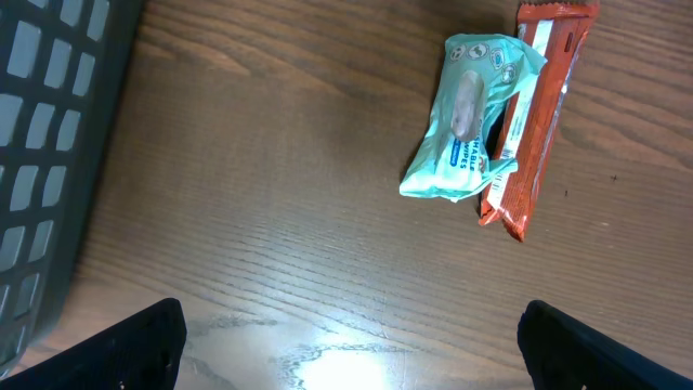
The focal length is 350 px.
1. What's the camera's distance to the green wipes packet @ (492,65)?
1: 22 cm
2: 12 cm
1
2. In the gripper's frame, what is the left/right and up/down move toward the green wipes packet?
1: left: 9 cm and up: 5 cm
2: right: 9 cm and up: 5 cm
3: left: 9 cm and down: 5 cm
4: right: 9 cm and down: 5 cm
2
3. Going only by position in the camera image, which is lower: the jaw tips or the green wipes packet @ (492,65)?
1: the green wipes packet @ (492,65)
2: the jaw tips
2
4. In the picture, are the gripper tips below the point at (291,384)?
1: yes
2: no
2
